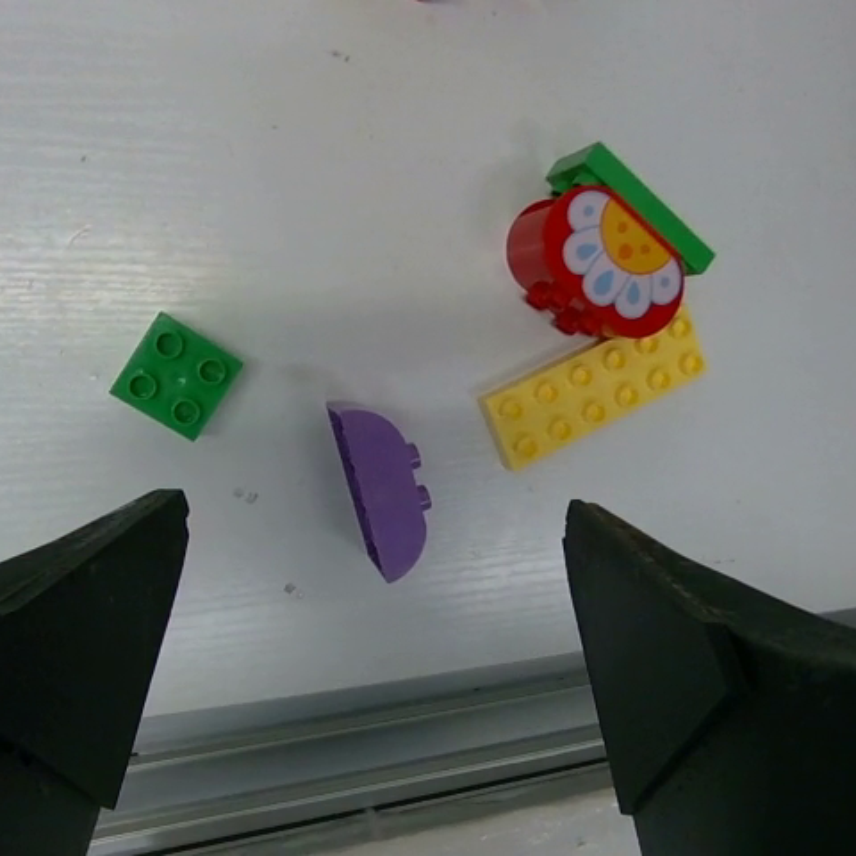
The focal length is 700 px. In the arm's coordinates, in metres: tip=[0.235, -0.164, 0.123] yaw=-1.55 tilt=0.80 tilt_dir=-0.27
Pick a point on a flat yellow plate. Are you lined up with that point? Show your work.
Flat yellow plate: at (596, 386)
Where the gripper would land if lowered straight down: (297, 441)
Gap right in the picture ≈ 0.117 m
Gap up in the picture ≈ 0.020 m
Picture right, in the arm's axes = (cos(yaw), sin(yaw)) = (cos(-1.55), sin(-1.55)) = (0.021, -1.000)
Picture up, in the arm's axes = (-sin(yaw), cos(yaw)) = (1.000, 0.021)
Move = gap right * picture right + gap up * picture up = 0.117 * (0.021, -1.000) + 0.020 * (1.000, 0.021) = (0.022, -0.117) m
Target = tip + move = (0.235, -0.164) + (0.022, -0.117) = (0.257, -0.281) m
Distance to move = sqrt(0.022^2 + (-0.117)^2) = 0.119 m
Lined up (within 0.02 m)? 0.119 >= 0.02, so no
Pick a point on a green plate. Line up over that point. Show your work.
Green plate: at (657, 214)
Where the gripper would land if lowered straight down: (297, 441)
Gap right in the picture ≈ 0.126 m
Gap up in the picture ≈ 0.083 m
Picture right, in the arm's axes = (cos(yaw), sin(yaw)) = (cos(-1.55), sin(-1.55)) = (0.021, -1.000)
Picture up, in the arm's axes = (-sin(yaw), cos(yaw)) = (1.000, 0.021)
Move = gap right * picture right + gap up * picture up = 0.126 * (0.021, -1.000) + 0.083 * (1.000, 0.021) = (0.086, -0.124) m
Target = tip + move = (0.235, -0.164) + (0.086, -0.124) = (0.321, -0.288) m
Distance to move = sqrt(0.086^2 + (-0.124)^2) = 0.151 m
Lined up already (within 0.02 m)? 0.151 >= 0.02, so no
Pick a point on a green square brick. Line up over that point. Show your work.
Green square brick: at (177, 373)
Where the gripper would land if lowered straight down: (297, 441)
Gap right in the picture ≈ -0.041 m
Gap up in the picture ≈ 0.026 m
Picture right, in the arm's axes = (cos(yaw), sin(yaw)) = (cos(-1.55), sin(-1.55)) = (0.021, -1.000)
Picture up, in the arm's axes = (-sin(yaw), cos(yaw)) = (1.000, 0.021)
Move = gap right * picture right + gap up * picture up = -0.041 * (0.021, -1.000) + 0.026 * (1.000, 0.021) = (0.025, 0.042) m
Target = tip + move = (0.235, -0.164) + (0.025, 0.042) = (0.260, -0.122) m
Distance to move = sqrt(0.025^2 + 0.042^2) = 0.049 m
Lined up already (within 0.02 m)? 0.049 >= 0.02, so no
